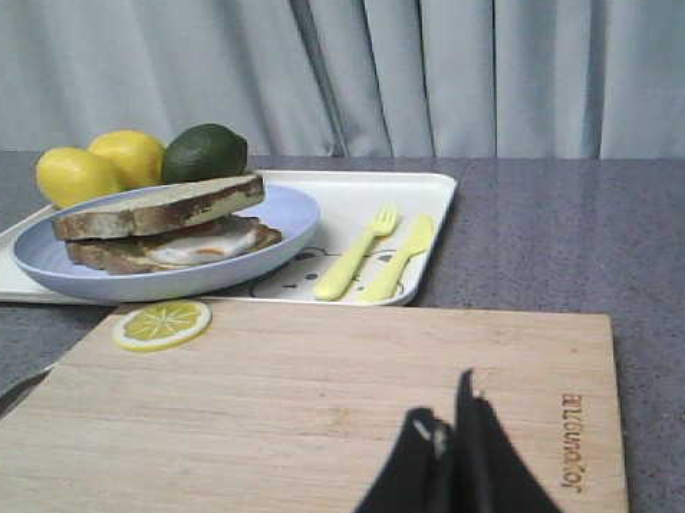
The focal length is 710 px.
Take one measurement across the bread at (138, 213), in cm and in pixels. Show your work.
True size ≈ 16.1 cm
Endpoints: (53, 229), (264, 190)
Size in the image = √((264 - 53)² + (229 - 190)²) = 215 px
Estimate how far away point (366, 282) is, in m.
0.526
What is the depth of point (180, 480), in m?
0.332
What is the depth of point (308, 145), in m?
0.818
